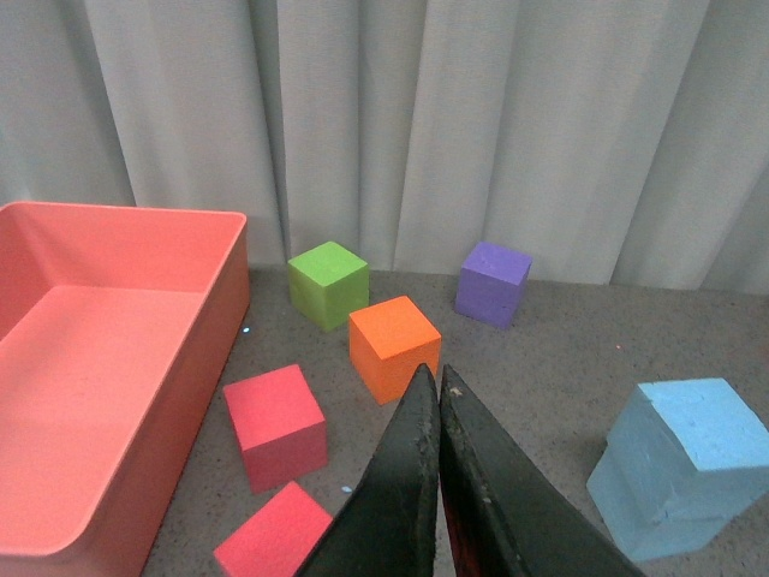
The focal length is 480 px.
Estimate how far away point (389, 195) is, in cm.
55.0
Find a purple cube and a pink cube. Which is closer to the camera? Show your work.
Purple cube: at (495, 271), depth ≈ 49.7 cm
Pink cube: at (279, 421), depth ≈ 33.6 cm
Compare the depths: 33.6 < 49.7
Closer to the camera: pink cube
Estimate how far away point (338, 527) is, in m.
0.060
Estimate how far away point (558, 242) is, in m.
0.561
